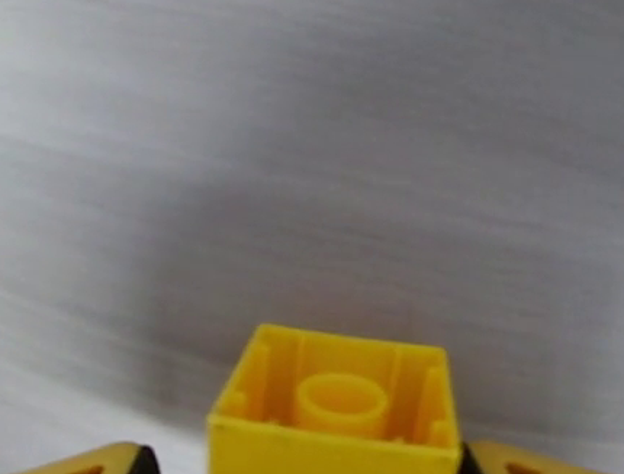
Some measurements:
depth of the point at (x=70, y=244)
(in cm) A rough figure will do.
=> approx. 10 cm
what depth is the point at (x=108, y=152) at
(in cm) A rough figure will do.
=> approx. 10 cm
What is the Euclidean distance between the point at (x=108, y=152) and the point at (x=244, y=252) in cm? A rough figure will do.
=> approx. 3 cm
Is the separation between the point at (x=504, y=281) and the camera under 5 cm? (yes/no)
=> no
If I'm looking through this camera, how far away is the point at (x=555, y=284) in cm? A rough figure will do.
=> approx. 9 cm
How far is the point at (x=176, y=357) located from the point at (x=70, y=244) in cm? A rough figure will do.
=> approx. 3 cm
